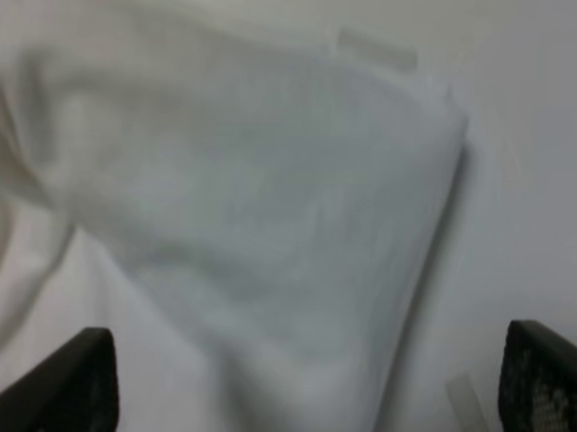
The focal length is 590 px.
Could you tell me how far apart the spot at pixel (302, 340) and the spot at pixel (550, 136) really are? Straight line: 4.5 inches.
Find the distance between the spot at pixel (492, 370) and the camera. Around 8.5 inches.
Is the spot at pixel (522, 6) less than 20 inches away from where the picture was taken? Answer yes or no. yes
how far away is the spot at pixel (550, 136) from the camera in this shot It's about 8.4 inches away.
